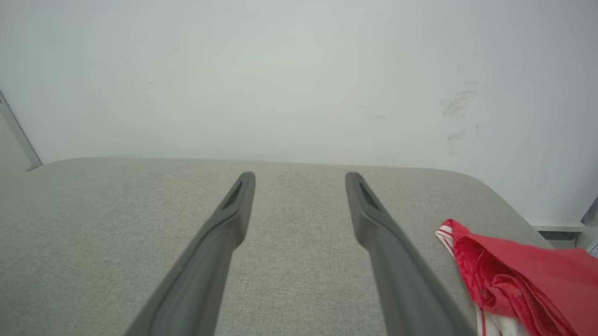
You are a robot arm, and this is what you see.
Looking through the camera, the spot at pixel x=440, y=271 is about 27.5 cm away.
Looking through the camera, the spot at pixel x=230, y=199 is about 9.0 cm away.
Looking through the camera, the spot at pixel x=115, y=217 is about 35.9 cm away.
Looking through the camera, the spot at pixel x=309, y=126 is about 65.7 cm away.
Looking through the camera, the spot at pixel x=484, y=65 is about 53.8 cm away.
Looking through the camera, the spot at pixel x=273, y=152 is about 70.8 cm away.
